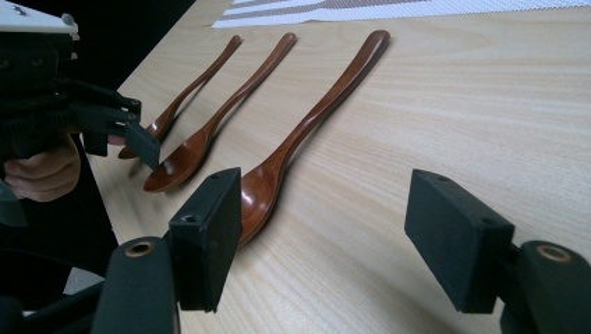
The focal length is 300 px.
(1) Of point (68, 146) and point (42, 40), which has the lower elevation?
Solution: point (68, 146)
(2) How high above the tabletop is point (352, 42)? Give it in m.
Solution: 0.000
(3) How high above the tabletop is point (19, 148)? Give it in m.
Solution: 0.091
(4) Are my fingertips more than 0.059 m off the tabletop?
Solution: No.
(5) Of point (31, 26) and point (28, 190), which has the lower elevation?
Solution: point (28, 190)
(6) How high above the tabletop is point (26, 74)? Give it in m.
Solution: 0.117
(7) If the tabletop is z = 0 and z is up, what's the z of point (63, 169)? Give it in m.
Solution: 0.058
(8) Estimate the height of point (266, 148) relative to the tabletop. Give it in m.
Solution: 0.000
